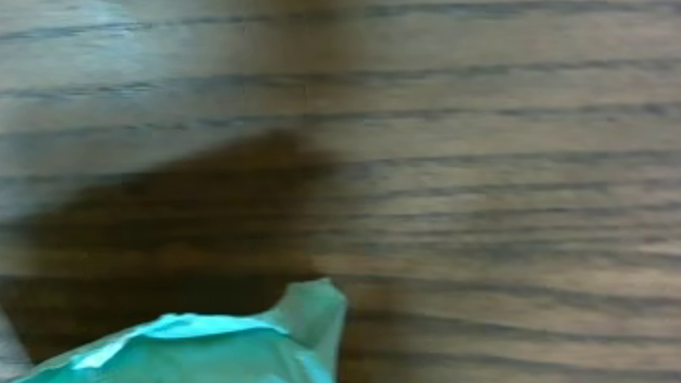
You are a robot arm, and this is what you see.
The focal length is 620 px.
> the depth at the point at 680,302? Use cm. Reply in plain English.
The camera sees the point at 680,302 at a depth of 13.8 centimetres.
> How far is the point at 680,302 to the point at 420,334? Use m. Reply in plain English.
The point at 420,334 lies at a distance from the point at 680,302 of about 0.053 metres.
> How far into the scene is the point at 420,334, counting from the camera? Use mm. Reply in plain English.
Relative to the camera, the point at 420,334 sits at a depth of 132 millimetres.
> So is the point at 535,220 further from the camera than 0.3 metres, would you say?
No.
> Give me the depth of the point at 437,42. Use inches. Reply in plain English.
Along the camera's viewing axis, the point at 437,42 is 4.3 inches out.
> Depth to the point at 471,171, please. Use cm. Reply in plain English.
The point at 471,171 appears at a camera distance of 11.9 centimetres.
